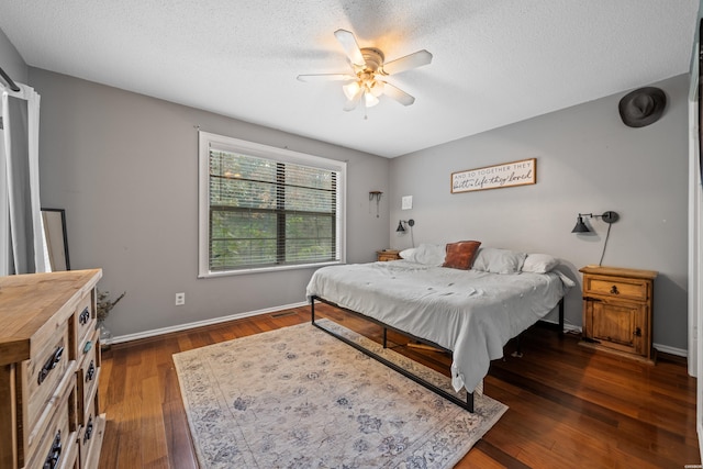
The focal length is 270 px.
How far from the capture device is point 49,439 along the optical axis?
0.76 m

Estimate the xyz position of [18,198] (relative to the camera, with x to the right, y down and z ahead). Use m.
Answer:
(-2.16, -0.23, 1.76)

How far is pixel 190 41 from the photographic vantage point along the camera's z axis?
6.35 feet

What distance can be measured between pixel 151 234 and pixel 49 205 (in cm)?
74

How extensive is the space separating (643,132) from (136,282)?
5078 mm

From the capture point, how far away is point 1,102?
1.70m

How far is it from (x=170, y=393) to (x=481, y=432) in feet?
6.54

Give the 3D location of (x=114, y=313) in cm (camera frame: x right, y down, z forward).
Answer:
(-227, 76, 261)

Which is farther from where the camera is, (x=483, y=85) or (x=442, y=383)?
(x=483, y=85)

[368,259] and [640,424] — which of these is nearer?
[640,424]

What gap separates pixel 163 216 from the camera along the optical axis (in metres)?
2.85

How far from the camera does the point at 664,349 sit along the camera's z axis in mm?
2420

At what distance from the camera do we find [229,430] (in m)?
1.53

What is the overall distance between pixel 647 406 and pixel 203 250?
388cm

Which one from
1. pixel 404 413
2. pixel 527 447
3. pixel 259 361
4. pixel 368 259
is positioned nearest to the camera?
pixel 527 447

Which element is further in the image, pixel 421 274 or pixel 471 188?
pixel 471 188

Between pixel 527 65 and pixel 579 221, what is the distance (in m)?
1.65

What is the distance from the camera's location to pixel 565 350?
2496 mm

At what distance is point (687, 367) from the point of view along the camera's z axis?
7.06 ft

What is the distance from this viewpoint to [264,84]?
2492 mm

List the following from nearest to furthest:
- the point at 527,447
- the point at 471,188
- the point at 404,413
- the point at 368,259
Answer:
the point at 527,447, the point at 404,413, the point at 471,188, the point at 368,259

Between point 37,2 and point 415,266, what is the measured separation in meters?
3.66

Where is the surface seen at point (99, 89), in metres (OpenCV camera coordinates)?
(-2.34, -1.34, 2.52)
